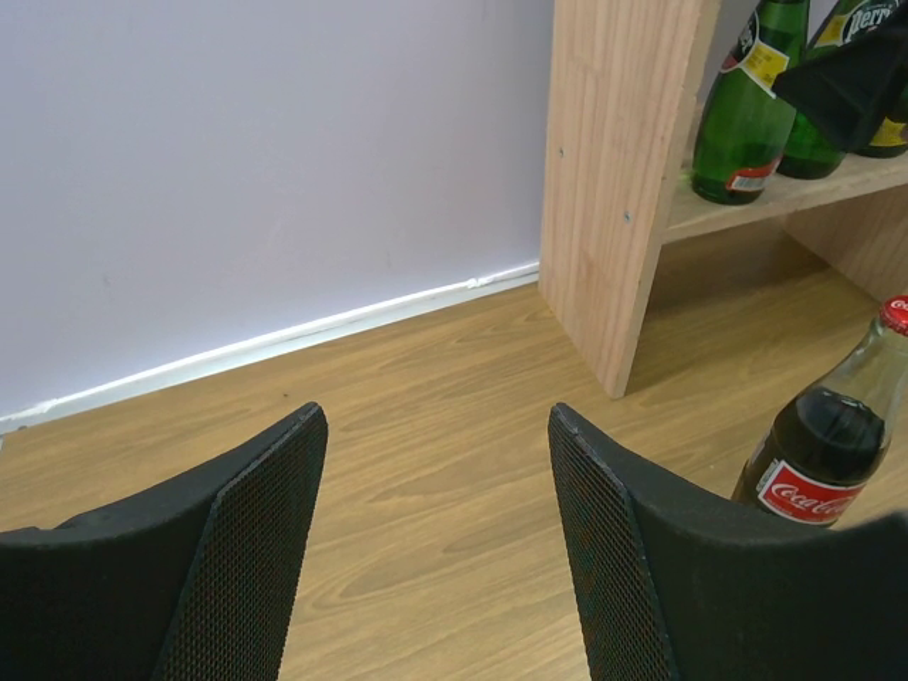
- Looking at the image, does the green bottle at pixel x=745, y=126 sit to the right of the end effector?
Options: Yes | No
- Yes
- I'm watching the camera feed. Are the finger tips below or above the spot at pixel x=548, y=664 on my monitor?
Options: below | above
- above
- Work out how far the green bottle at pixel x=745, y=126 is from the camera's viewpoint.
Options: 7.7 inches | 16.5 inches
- 16.5 inches
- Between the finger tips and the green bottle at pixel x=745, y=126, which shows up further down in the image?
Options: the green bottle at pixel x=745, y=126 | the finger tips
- the finger tips
